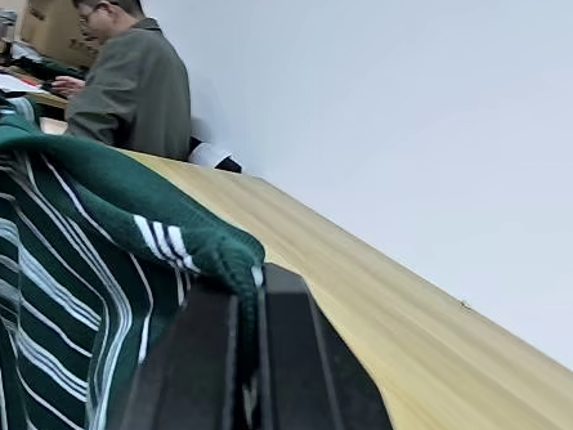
Depth of the point at x=572, y=250 from the viewer in centimeters? Answer: 63.9 centimeters
Depth of the point at x=363, y=401 from the viewer in centimeters? Answer: 6.1 centimeters
Depth of the point at x=437, y=210 from the viewer in centimeters? Answer: 78.4 centimeters
Depth of the point at x=555, y=192 from the viewer in centimeters? Answer: 65.8 centimeters
